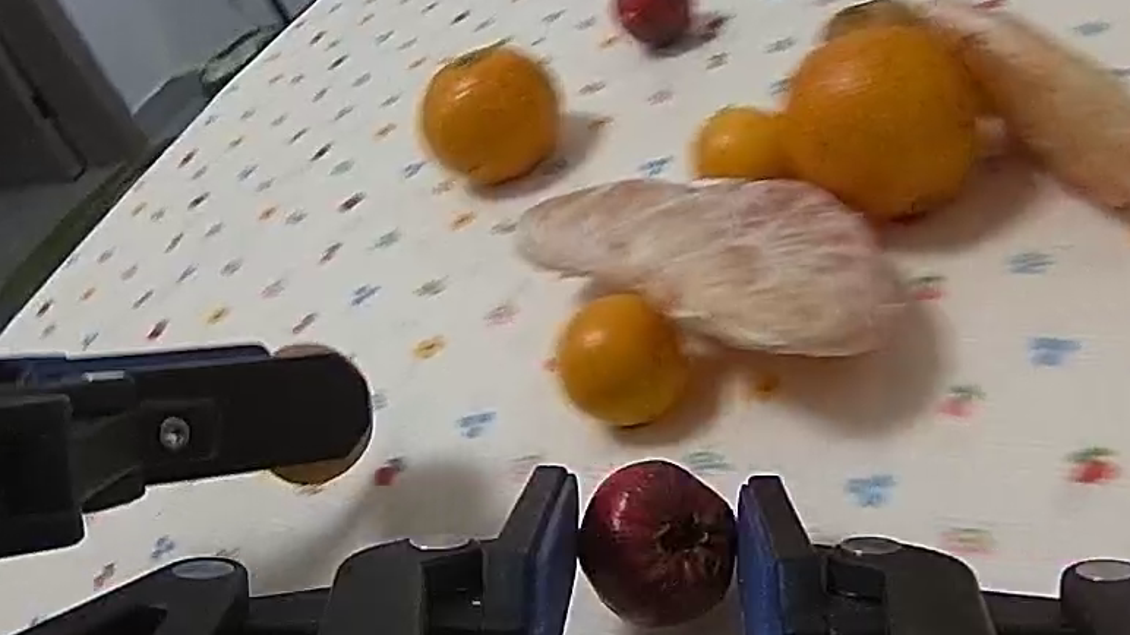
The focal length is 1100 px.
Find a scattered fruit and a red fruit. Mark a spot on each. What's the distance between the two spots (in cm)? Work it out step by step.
Scattered fruit: at (489, 110), depth: about 29.0 cm
Red fruit: at (660, 539), depth: about 13.2 cm
Difference in the image plane: about 8.5 cm
Depth difference = 29.0 - 13.2 = 15.8 cm
Total distance = sqrt(difference in the image plane^2 + depth difference^2) = sqrt(8.5^2 + 15.8^2) = 17.9 cm
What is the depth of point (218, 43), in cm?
261.4
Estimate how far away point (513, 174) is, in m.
0.299
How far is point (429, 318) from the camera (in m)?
0.269
